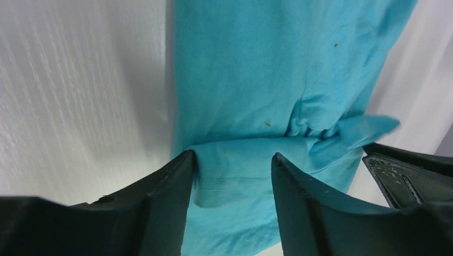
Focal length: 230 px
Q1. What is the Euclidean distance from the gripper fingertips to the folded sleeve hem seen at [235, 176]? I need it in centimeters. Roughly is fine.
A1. 2

